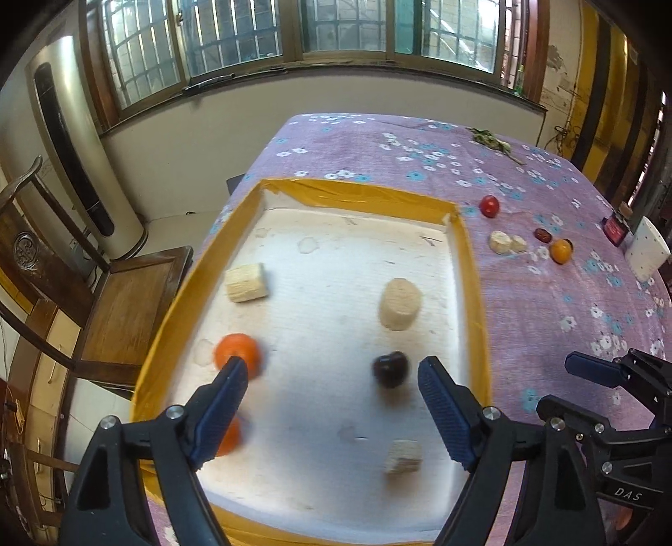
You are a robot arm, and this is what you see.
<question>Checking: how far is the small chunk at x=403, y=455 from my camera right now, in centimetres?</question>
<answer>13.0 cm</answer>
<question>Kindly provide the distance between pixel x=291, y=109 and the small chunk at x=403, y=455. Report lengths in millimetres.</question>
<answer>1384 mm</answer>
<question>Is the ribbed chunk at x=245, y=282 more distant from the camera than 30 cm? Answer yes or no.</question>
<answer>no</answer>
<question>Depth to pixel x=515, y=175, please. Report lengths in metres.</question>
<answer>0.387 m</answer>
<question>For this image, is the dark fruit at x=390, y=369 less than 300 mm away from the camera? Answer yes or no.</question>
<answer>yes</answer>
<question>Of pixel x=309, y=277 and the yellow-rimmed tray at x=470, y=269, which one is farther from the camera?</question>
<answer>pixel x=309, y=277</answer>
